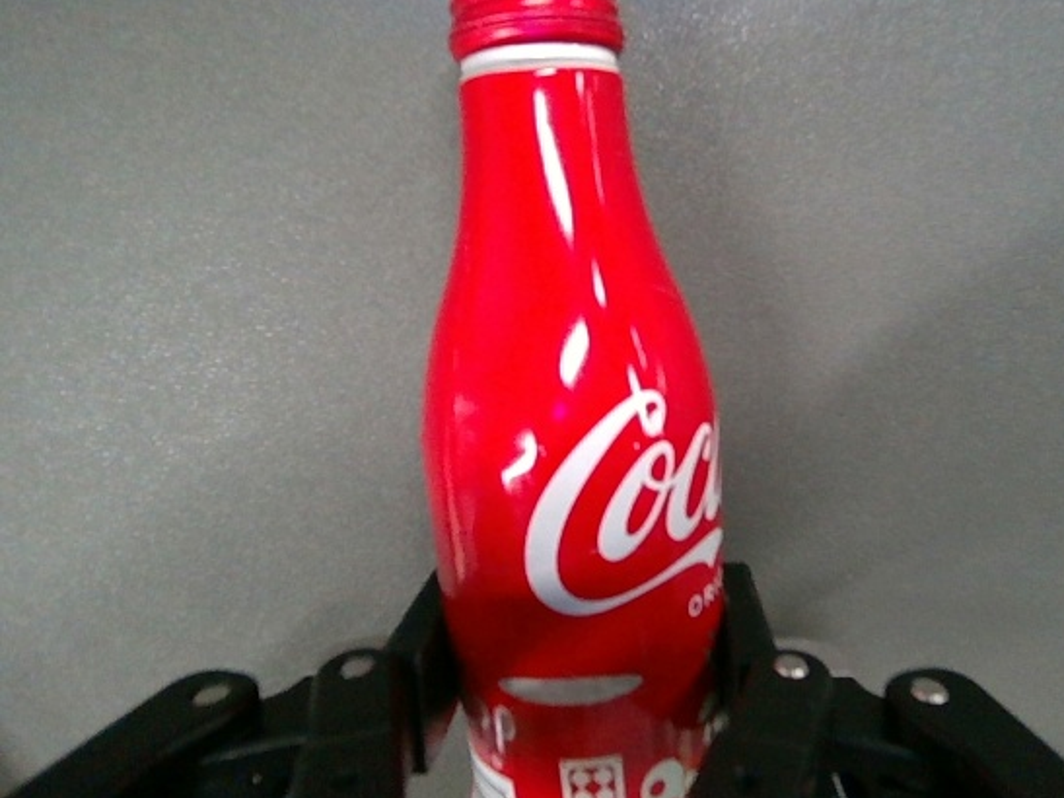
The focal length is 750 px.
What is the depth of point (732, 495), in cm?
16.3
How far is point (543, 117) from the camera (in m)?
0.110
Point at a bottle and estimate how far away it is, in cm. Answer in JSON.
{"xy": [568, 403], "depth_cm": 10.8}
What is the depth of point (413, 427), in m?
0.160
